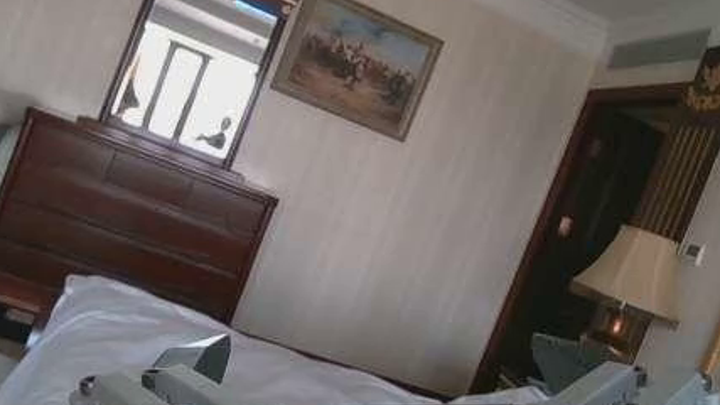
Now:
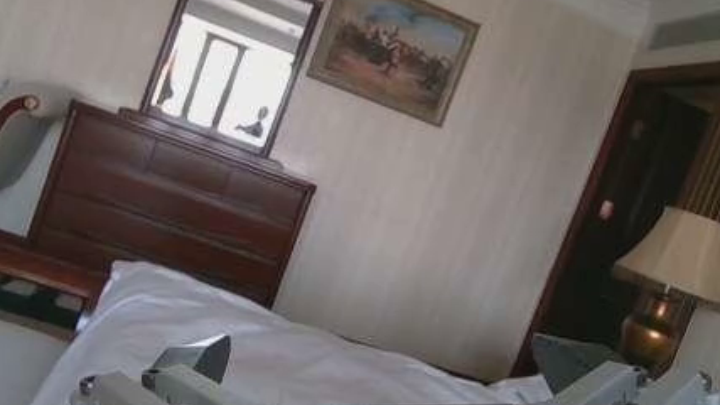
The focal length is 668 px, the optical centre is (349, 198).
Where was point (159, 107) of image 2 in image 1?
[119, 116]
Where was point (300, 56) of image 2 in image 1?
[264, 68]
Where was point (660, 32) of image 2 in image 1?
[617, 53]
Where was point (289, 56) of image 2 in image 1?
[252, 67]
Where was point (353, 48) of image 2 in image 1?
[317, 61]
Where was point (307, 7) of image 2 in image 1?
[272, 19]
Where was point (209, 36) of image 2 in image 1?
[173, 45]
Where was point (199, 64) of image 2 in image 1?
[162, 74]
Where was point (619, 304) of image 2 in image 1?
[577, 319]
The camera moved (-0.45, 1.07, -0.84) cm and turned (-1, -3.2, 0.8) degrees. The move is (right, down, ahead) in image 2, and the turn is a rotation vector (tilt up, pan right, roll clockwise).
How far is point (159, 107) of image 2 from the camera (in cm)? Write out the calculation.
Match in image 1: (119, 116)
Lens distortion: small
Without the rotation = (119, 116) rotated by (1, 3.2, -0.8) degrees = (158, 109)
Disparity in y = 109 - 107 = 2 px, too small to triangulate
Depth by eye ≈ 335.1 cm
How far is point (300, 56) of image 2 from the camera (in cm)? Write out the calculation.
Match in image 1: (264, 68)
Lens distortion: small
Without the rotation = (264, 68) rotated by (1, 3.2, -0.8) degrees = (300, 58)
Disparity in y = 58 - 56 = 2 px, too small to triangulate
Depth by eye ≈ 346.3 cm
